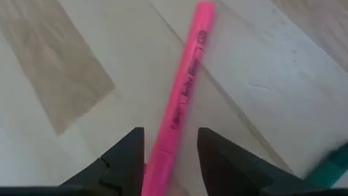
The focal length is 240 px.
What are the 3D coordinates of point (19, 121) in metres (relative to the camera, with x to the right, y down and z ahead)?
(-0.098, 0.015, 0.144)

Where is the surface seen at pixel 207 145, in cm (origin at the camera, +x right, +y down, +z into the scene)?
(1.2, 1.8, 9.3)

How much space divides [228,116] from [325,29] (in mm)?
57

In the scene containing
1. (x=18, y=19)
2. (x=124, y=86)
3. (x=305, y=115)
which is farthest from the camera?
(x=18, y=19)

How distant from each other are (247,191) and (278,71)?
0.221 ft

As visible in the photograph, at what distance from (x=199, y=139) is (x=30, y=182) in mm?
107

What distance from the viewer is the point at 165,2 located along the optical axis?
13.2 cm

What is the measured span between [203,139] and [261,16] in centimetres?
6.6

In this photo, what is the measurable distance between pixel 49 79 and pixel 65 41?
2.5 cm

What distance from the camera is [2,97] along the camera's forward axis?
150 millimetres

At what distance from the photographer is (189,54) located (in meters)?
0.123

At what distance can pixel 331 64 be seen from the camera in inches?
4.39

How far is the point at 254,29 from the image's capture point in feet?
0.395

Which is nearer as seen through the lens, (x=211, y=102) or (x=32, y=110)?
(x=211, y=102)

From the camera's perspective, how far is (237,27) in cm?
12.2

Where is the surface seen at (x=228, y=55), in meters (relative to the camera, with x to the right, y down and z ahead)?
(0.026, -0.021, 0.121)

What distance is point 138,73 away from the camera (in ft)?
0.429

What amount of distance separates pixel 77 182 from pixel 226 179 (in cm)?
4.5

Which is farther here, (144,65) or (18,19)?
(18,19)

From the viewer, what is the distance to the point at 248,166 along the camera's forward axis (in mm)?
72

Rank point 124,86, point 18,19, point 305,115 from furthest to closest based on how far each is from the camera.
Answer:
point 18,19 > point 124,86 > point 305,115

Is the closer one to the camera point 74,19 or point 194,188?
point 194,188

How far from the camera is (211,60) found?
12.3cm
